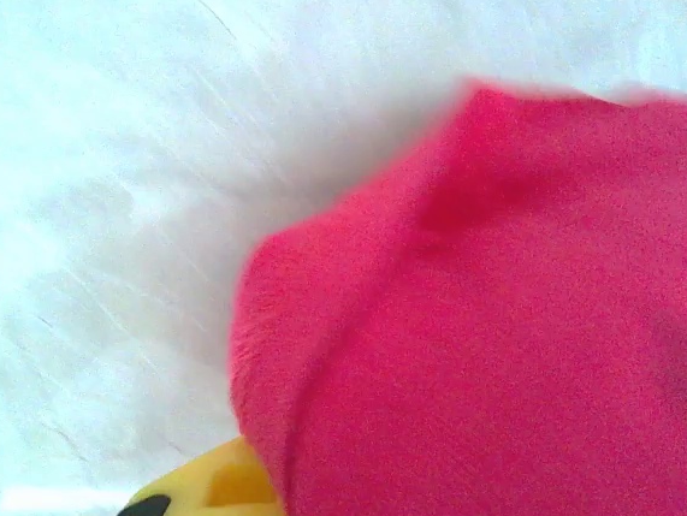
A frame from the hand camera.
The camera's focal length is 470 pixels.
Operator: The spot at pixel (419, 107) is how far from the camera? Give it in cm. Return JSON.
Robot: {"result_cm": 25.2}
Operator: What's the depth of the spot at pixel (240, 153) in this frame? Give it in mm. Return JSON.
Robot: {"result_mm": 209}
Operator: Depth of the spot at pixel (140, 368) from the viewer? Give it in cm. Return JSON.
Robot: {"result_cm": 19.6}
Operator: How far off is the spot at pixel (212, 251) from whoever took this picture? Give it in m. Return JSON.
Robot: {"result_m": 0.207}
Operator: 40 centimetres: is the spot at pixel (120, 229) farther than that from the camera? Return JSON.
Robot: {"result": false}
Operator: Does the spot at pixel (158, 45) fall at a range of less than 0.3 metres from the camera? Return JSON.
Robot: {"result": true}
